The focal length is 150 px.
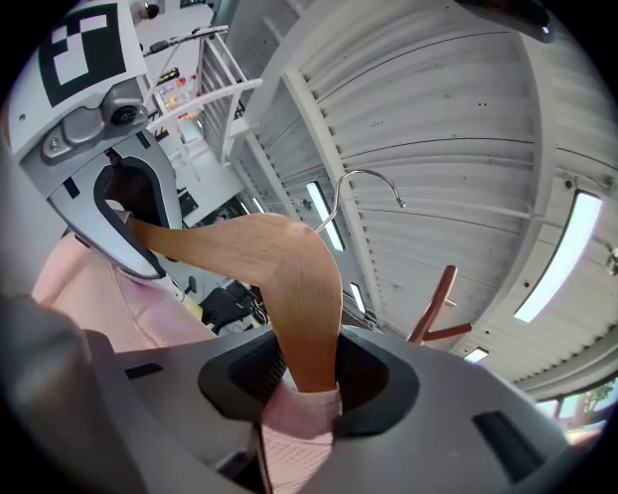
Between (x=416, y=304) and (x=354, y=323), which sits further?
(x=354, y=323)

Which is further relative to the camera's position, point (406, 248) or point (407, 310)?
point (407, 310)

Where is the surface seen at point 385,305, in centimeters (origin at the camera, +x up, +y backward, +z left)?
(-142.8, -329.8, -185.2)

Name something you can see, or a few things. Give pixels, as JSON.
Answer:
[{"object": "thin metal hook", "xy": [362, 171]}]

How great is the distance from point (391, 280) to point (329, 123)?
2605 mm

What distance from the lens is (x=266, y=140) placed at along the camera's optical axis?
96.67 inches

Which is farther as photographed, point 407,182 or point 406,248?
point 406,248

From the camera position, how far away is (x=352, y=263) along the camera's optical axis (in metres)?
3.229

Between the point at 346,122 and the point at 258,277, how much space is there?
1811mm

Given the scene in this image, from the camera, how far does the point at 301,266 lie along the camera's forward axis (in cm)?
7.7

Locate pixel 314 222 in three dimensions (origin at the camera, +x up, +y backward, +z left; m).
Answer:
(0.545, -3.271, -0.119)

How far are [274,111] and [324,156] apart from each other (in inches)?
47.60

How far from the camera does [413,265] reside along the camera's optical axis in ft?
6.091

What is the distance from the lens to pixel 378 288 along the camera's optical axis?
2.995 m

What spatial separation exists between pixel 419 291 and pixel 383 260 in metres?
0.806

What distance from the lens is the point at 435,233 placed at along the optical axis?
131.6 cm

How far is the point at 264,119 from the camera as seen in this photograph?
2.043 meters

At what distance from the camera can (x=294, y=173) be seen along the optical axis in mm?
2584
